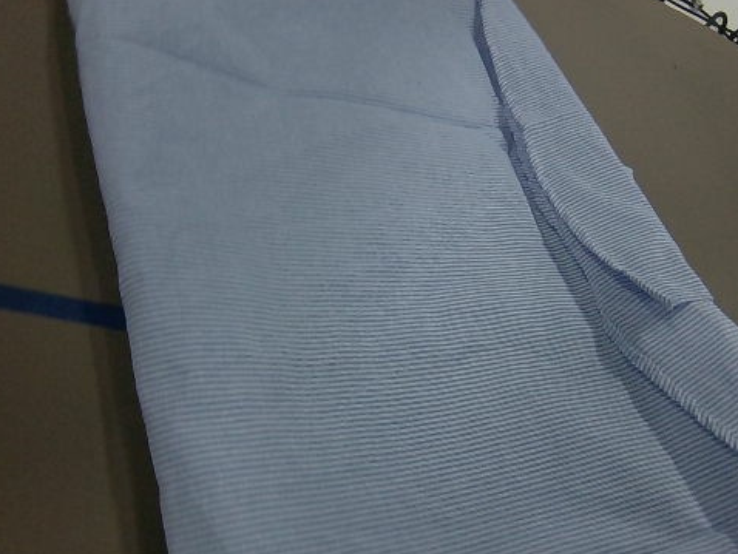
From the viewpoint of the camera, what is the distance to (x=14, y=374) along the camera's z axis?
0.857 ft

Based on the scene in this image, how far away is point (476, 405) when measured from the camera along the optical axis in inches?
13.25

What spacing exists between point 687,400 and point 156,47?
1.031ft

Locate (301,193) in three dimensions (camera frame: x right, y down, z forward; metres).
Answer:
(-0.032, -0.040, 0.345)

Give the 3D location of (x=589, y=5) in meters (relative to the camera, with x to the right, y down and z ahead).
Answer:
(0.177, -0.219, 0.576)

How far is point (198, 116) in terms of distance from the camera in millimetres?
344

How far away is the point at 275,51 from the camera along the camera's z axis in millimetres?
385

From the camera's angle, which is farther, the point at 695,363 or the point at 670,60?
the point at 670,60

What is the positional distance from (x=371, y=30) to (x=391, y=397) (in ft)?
0.76

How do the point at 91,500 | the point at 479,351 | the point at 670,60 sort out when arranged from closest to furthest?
1. the point at 91,500
2. the point at 479,351
3. the point at 670,60

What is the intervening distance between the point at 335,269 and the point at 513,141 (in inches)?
7.03

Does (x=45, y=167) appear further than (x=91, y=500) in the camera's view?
Yes

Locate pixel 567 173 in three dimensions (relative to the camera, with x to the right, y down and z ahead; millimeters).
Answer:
(124, -65, 445)

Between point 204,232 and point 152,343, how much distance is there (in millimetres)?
56

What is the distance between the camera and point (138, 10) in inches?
13.92

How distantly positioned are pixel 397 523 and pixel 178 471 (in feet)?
0.31

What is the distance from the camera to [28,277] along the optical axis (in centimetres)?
27.8

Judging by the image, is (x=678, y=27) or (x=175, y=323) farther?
(x=678, y=27)

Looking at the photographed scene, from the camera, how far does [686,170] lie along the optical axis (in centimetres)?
54.7

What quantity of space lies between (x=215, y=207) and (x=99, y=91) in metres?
0.07

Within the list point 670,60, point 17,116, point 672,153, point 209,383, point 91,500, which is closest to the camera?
point 91,500

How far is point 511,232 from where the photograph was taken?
0.41 m

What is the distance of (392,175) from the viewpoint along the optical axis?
38.0cm
